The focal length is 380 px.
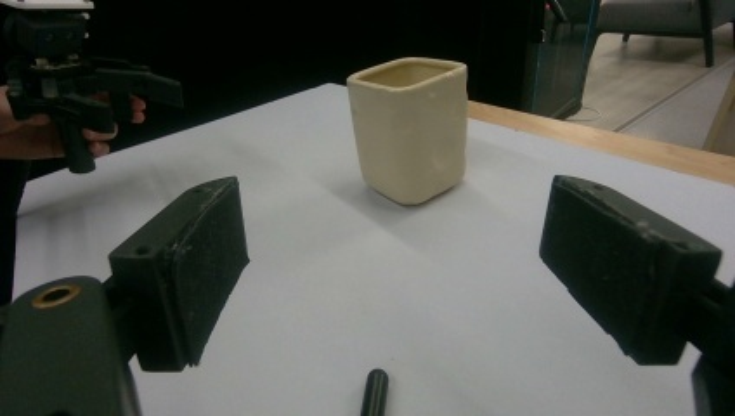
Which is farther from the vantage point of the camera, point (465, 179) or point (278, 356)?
point (465, 179)

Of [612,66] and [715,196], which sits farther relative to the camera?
[612,66]

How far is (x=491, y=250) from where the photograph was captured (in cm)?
27.6

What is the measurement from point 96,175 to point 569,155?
56.8 cm

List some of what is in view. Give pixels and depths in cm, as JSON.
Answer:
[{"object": "cup", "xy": [411, 129], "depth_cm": 29.0}]

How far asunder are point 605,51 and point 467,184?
11.347 feet

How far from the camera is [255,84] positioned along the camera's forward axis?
1.172 m

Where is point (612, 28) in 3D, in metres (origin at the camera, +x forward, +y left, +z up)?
(2.383, -1.567, 1.142)

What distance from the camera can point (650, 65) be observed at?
2.603 meters

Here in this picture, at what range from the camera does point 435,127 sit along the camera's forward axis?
30.0 cm

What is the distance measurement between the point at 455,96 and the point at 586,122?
2.040 m

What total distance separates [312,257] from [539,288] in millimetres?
164

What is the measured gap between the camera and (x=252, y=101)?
3.875 ft

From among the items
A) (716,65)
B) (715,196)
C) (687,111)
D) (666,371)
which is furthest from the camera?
(716,65)

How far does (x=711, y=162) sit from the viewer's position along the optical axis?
0.369 metres

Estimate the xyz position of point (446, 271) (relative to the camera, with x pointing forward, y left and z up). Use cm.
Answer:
(26.4, -5.6, -4.5)

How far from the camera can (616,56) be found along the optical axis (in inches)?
112.76

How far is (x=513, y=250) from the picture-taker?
0.273m
